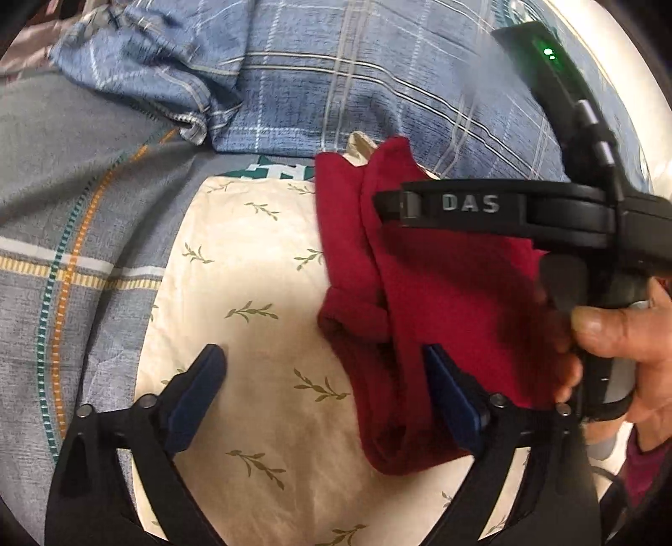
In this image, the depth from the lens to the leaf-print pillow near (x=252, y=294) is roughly 13 cm.
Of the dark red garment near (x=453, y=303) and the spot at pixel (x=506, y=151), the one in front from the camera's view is the dark red garment near (x=453, y=303).
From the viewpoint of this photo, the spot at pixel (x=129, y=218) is 13 cm away.
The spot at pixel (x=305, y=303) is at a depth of 13 cm.
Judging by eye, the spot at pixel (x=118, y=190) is 12 cm from the camera.
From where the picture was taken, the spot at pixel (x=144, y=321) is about 11 cm away.
